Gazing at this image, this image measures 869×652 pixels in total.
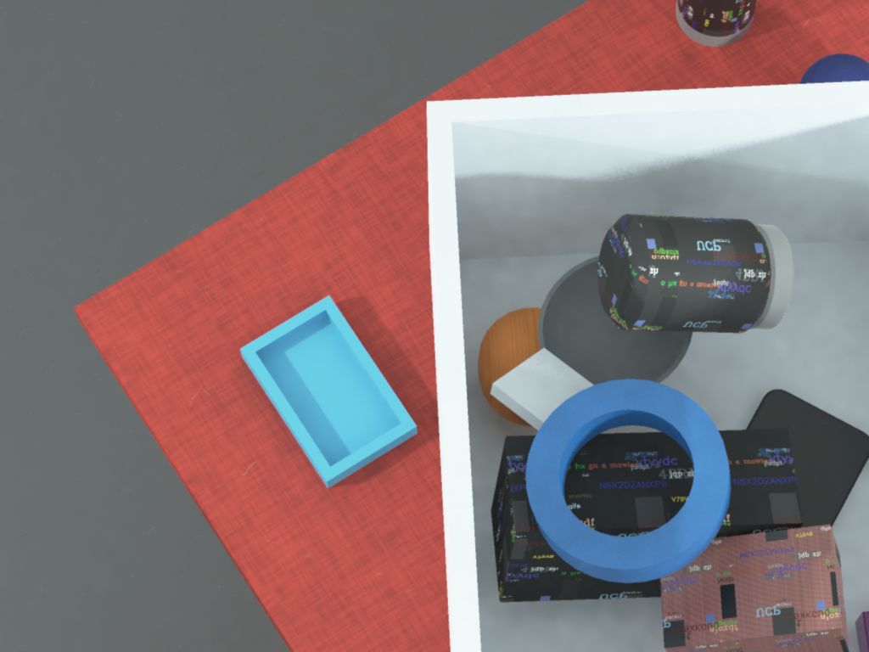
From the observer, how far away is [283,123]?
236.5cm

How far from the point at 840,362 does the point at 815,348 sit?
1.8 centimetres

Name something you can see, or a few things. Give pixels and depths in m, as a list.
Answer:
- tray (328,391): 1.576 m
- jar (694,274): 1.421 m

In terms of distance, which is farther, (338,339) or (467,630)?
(338,339)

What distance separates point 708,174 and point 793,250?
14.0 centimetres

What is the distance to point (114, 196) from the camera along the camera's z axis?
7.681ft

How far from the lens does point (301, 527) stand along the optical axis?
155.0 centimetres

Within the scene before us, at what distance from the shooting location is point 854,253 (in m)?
1.60

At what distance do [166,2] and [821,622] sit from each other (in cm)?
121.9

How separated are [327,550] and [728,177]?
33.7 centimetres

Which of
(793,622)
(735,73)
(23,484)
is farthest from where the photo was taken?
(23,484)

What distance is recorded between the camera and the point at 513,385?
1463 millimetres

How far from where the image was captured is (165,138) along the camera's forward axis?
236.1 centimetres

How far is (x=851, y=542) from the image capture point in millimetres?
1542

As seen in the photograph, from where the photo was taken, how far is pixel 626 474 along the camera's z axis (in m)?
1.44

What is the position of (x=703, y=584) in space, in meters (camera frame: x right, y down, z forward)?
(0.154, 0.147, 1.423)

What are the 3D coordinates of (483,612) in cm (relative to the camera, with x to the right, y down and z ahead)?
(3.0, 17.6, 152.9)
